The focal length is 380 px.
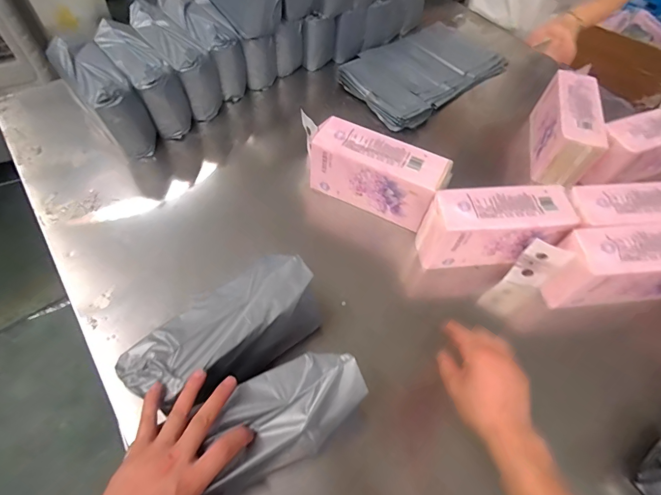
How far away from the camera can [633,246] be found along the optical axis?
0.61m

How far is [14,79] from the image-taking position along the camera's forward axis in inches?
51.97

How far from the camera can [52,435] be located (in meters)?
1.30

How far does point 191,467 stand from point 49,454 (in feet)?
4.47

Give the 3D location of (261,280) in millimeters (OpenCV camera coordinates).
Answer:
(-96, 46, 525)

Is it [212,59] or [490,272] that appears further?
[212,59]

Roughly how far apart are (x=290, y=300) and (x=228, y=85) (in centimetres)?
64.1

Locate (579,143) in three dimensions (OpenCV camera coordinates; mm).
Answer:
(500, -209, 766)

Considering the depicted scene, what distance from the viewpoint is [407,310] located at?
78.4 cm

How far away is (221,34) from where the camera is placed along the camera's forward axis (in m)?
0.84

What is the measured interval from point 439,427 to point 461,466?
0.228 feet

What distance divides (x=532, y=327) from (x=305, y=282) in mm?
550

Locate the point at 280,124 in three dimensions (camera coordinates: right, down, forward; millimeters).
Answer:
(-149, -367, 1120)

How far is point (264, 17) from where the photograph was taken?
86.5 cm

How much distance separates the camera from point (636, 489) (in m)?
0.54

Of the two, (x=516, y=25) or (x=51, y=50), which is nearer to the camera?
(x=51, y=50)

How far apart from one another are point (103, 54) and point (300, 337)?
29.55 inches

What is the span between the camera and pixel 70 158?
0.81m

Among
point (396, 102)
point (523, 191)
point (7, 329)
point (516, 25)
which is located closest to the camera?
point (523, 191)

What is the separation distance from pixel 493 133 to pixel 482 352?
2.779ft

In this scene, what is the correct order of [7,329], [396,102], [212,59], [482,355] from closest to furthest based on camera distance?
[482,355] < [212,59] < [396,102] < [7,329]

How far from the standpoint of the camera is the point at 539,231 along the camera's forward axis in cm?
63.3

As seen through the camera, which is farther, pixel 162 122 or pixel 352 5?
pixel 352 5
